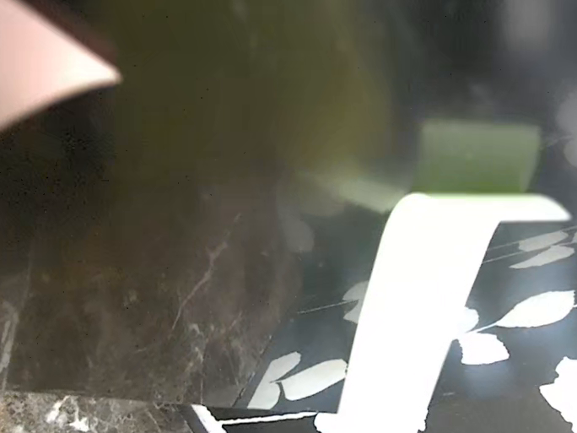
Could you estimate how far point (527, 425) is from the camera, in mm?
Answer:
567 millimetres
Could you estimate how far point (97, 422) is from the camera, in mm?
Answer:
462 millimetres
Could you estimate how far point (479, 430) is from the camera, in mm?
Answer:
583 millimetres
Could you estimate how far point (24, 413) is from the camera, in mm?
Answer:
400 millimetres
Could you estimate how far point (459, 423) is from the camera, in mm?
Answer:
582 millimetres
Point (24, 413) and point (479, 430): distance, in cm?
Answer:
41.9 centimetres
